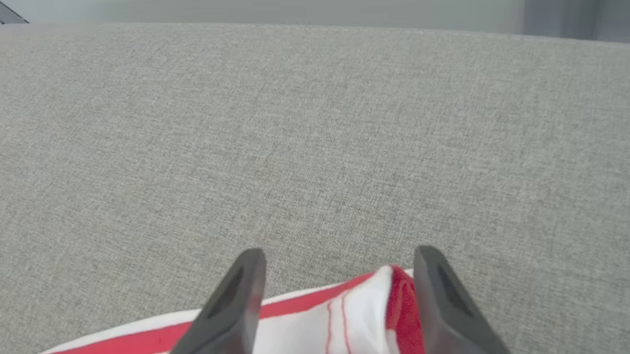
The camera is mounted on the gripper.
(1) I'd like the distance from the camera to the surface at x=125, y=330. In inches, please. Number only.
Solution: 6.6
(2) I'd like the distance from the camera to the surface at x=565, y=250. In inches, please. Number only.
Solution: 5.2
(3) I'd like the distance from the camera to the surface at x=333, y=181. In inches, please. Number only.
Solution: 6.9
(4) I'd like the distance from the camera to the surface at x=417, y=46. In inches, please. Number only.
Solution: 8.0
(5) I'd like the distance from the camera to the surface at x=575, y=6. In inches, please. Number only.
Solution: 15.0
(6) I'd like the distance from the camera to the surface at x=128, y=116. In inches, please. Number only.
Solution: 9.6
(7) is the camera less than 5.2 in away from the surface at x=133, y=162
Yes or no?
Solution: no
(8) I want to know how far the surface at x=128, y=116 is from the surface at x=133, y=162. In inches, please. Number only.
Solution: 1.4
